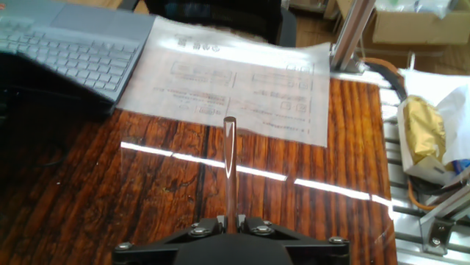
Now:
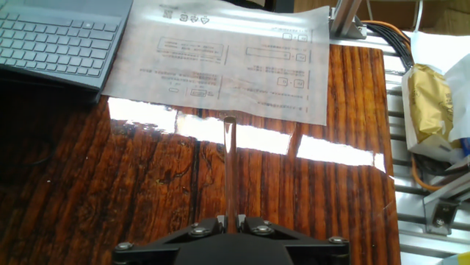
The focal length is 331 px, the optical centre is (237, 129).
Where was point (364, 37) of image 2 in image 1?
[362, 72]
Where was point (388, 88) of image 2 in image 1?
[384, 118]
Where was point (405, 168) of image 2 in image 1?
[402, 190]
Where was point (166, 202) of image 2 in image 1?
[171, 209]
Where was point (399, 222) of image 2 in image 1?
[396, 240]
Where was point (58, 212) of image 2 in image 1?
[64, 213]
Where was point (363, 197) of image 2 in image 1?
[362, 215]
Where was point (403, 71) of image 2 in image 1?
[398, 103]
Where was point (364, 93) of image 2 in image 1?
[362, 120]
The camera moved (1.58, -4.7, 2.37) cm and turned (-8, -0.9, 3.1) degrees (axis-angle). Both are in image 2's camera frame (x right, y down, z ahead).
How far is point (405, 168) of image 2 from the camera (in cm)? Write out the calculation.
Match in image 1: (402, 190)
Lens distortion: small
Without the rotation = (402, 190) rotated by (8, 0.9, -3.1) degrees = (408, 134)
Parallax in y = 134 - 168 = -34 px
Pixels from centre = 134 - 129 = 5 px
Depth = (focal length · move down - pixels from centre · move ahead) / parallax = (331 · (-4.7) - 5 · 2.37) / (-34) = (-1555.7 - 11.85) / (-34) = -1567.55 / (-34) = 46.1 cm
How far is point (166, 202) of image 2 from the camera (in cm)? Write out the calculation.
Match in image 1: (171, 209)
Lens distortion: small
Without the rotation = (171, 209) rotated by (8, 0.9, -3.1) degrees = (181, 164)
Parallax in y = 164 - 202 = -38 px
Pixels from centre = 164 - 129 = 35 px
Depth = (focal length · move down - pixels from centre · move ahead) / parallax = (331 · (-4.7) - 35 · 2.37) / (-38) = (-1555.7 - 82.95) / (-38) = -1638.65 / (-38) = 43.1 cm
